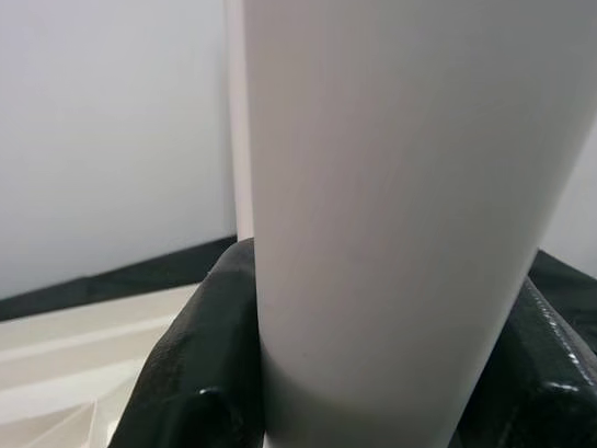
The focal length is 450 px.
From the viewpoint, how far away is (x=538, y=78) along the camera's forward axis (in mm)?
49

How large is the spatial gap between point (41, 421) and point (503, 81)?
1.382 feet

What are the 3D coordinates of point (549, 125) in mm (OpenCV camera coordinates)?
(30, -12, 52)

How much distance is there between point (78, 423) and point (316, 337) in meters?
0.380

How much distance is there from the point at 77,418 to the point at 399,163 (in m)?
0.396

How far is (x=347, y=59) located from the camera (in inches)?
1.93

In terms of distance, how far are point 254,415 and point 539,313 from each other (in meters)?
0.042

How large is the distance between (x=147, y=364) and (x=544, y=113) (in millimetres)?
60

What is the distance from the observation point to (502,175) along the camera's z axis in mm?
54

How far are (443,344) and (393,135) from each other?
0.086 ft

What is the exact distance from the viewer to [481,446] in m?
0.060

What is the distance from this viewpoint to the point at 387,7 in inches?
1.78

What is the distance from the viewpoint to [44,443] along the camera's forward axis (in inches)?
13.71

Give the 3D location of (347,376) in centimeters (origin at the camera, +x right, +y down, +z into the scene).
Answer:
(0.6, 1.9, 5.6)

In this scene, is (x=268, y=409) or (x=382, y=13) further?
(x=268, y=409)

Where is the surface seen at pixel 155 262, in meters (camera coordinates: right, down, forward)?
(-0.170, 0.045, 0.533)

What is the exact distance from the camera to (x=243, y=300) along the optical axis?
6.5cm

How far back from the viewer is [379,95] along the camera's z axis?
0.050m

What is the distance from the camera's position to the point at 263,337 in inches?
2.42
